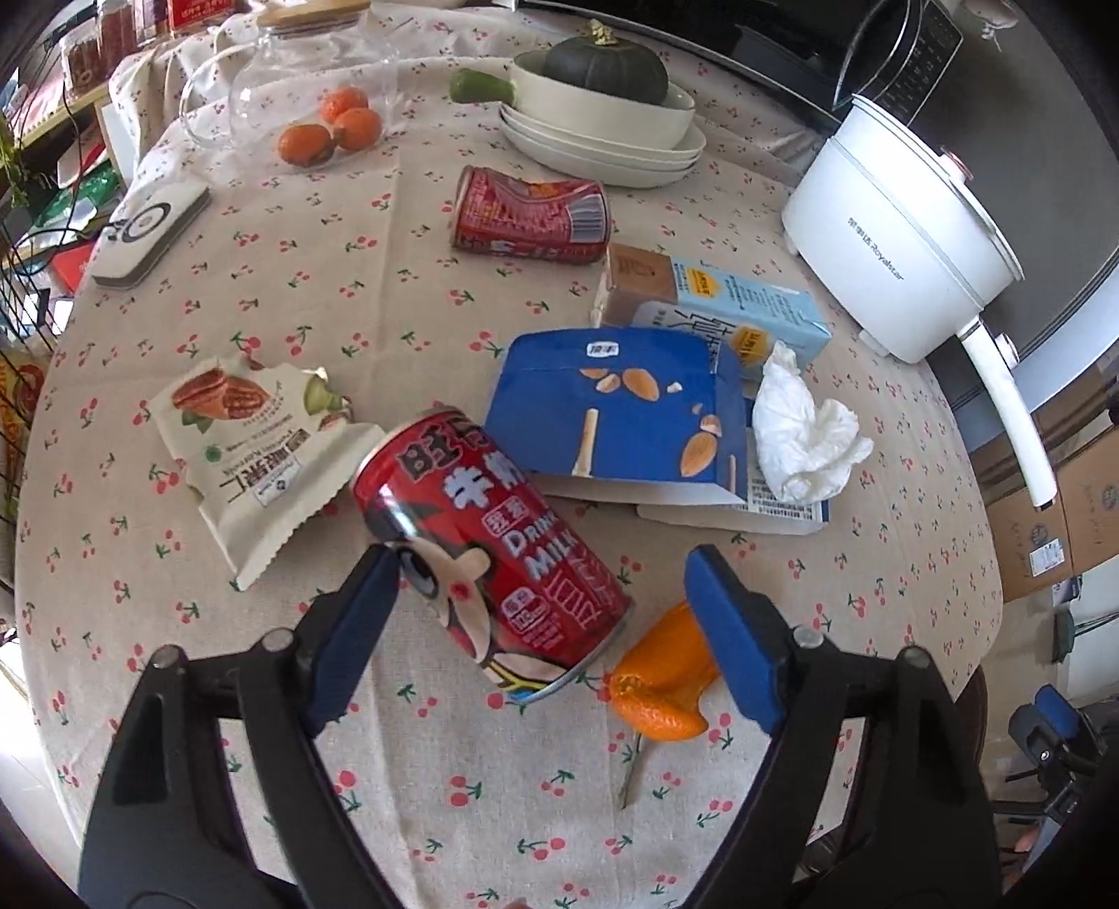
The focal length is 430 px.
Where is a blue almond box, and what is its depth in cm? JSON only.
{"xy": [617, 412], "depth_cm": 15.7}
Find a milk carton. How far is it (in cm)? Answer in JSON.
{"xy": [722, 307], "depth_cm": 17.2}
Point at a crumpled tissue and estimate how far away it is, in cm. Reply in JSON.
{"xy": [804, 435], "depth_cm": 14.3}
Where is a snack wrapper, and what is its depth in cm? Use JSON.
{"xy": [259, 447], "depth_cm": 14.1}
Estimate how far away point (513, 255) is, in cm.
22.3
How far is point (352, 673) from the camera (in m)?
0.07
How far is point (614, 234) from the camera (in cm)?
26.0
